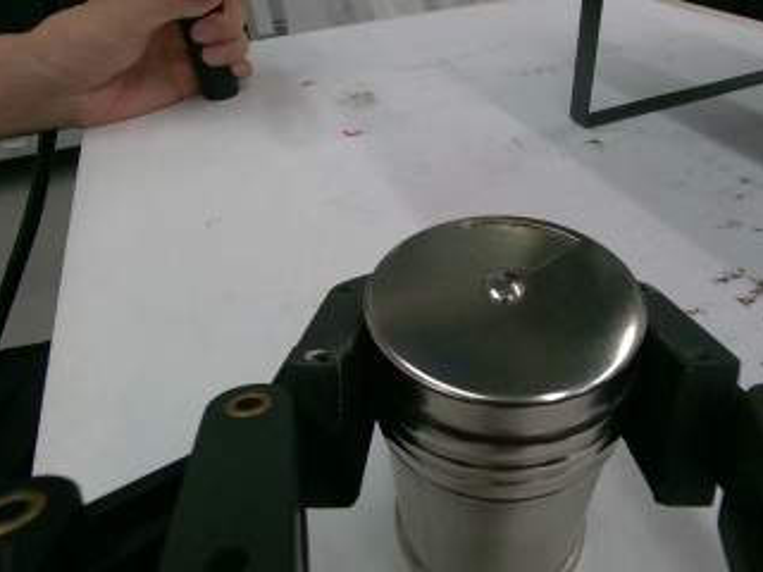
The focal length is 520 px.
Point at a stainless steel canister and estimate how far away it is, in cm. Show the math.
Location: (506, 303)
Endpoints: (377, 394), (623, 394)
Span in the image = 623 - 377 = 246 px
True span ≈ 3.4 cm
Distance from the camera = focal length * true span / span in the image = 520 * 3.4 / 246 = 7.2 cm
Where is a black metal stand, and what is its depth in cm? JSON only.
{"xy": [590, 117], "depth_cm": 29.1}
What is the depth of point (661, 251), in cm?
20.6
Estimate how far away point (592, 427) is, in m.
0.068
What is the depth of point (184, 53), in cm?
34.2
